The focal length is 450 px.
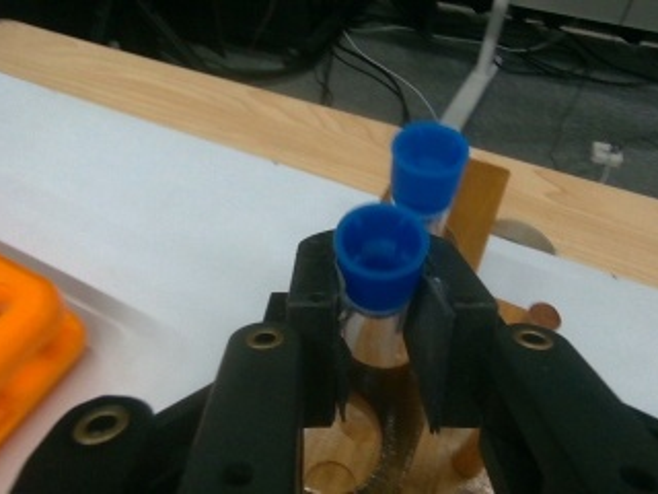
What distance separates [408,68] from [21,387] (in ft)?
5.376

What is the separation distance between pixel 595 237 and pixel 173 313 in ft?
0.807

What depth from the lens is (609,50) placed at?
1.655 meters

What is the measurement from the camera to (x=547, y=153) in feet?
4.213

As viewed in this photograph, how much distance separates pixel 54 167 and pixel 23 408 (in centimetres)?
17.0

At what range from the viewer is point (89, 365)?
0.197 metres

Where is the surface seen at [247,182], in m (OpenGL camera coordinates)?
(-0.049, 0.039, -0.272)

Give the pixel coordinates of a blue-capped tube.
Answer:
(381, 270)

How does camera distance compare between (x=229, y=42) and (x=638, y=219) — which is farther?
(x=229, y=42)

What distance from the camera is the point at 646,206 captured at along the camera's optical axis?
28.8 centimetres

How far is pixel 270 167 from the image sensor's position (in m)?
0.281

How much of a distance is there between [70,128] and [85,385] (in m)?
0.199

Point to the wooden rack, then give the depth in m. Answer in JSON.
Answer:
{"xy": [478, 202], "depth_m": 0.141}

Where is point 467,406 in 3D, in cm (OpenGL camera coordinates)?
(2.4, -2.7, -7.7)

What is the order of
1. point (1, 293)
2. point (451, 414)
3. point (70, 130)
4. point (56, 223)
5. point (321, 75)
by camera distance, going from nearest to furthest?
point (451, 414) → point (1, 293) → point (56, 223) → point (70, 130) → point (321, 75)

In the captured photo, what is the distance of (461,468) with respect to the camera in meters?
0.154

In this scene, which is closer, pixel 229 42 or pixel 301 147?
pixel 301 147

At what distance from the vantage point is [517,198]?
0.293 metres

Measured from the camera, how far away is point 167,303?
0.714ft
